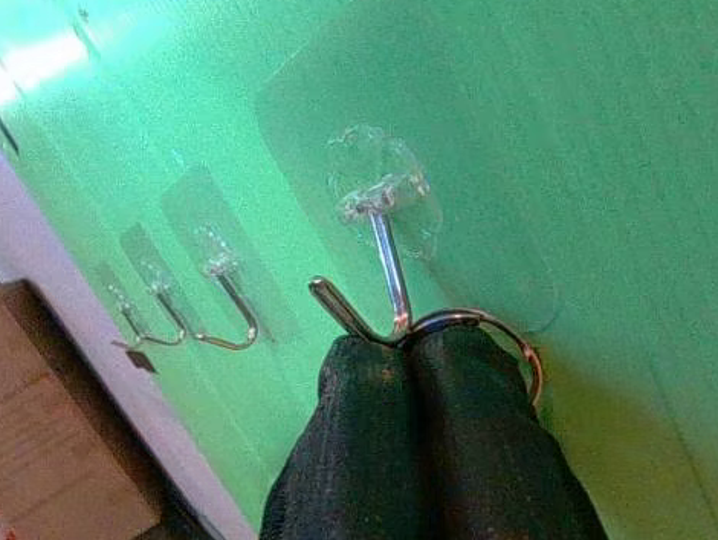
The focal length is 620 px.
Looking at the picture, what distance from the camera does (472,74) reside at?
7.7 cm

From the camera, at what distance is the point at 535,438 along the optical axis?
73 millimetres

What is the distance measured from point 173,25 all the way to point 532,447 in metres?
0.106

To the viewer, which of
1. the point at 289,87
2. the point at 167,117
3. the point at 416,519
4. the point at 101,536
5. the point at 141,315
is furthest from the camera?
the point at 101,536

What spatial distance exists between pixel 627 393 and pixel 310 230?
0.222 ft

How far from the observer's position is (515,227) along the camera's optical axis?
0.084 m

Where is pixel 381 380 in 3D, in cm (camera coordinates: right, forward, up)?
(0.3, 8.1, -1.5)

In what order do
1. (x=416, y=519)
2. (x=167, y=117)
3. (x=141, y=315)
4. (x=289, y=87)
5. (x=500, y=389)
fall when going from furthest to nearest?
1. (x=141, y=315)
2. (x=167, y=117)
3. (x=289, y=87)
4. (x=500, y=389)
5. (x=416, y=519)

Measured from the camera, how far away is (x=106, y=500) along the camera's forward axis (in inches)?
32.22

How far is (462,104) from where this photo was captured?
0.263 feet

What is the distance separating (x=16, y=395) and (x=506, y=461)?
875 mm

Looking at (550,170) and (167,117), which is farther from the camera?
(167,117)

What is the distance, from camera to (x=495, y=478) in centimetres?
6.4

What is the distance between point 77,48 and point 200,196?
6.5cm

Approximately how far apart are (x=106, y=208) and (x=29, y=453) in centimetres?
68.0

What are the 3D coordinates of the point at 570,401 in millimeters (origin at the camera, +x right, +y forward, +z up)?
(32, 93, -20)

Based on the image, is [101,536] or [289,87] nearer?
[289,87]

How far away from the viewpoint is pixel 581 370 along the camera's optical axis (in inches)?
3.49

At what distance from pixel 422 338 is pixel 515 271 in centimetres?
1.9

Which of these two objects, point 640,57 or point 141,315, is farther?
point 141,315

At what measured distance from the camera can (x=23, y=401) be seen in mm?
797

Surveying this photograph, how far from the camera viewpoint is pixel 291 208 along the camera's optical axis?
12.8 centimetres

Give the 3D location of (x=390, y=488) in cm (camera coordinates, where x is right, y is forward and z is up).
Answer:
(0.3, 6.2, -2.2)
